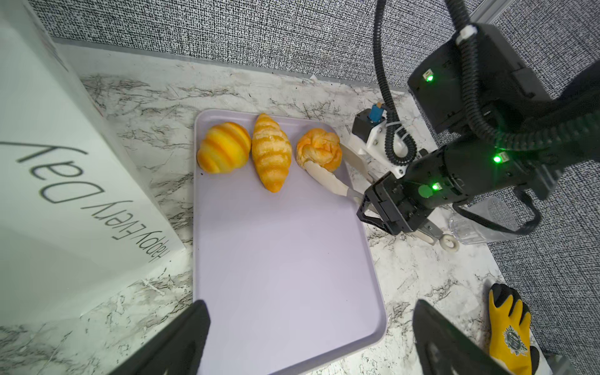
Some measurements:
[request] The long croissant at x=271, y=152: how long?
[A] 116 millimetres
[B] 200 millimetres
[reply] [A]
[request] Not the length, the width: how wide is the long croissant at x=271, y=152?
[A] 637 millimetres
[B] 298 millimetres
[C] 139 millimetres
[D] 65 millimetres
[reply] [D]
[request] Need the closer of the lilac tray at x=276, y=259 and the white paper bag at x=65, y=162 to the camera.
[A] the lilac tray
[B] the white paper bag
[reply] [B]
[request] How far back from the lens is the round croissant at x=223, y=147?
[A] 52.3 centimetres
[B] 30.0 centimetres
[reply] [B]
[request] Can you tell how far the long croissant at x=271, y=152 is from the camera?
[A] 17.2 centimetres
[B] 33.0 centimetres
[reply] [B]
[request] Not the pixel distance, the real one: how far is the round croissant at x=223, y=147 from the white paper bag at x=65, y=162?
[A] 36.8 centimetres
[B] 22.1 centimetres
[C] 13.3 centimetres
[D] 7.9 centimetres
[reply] [B]
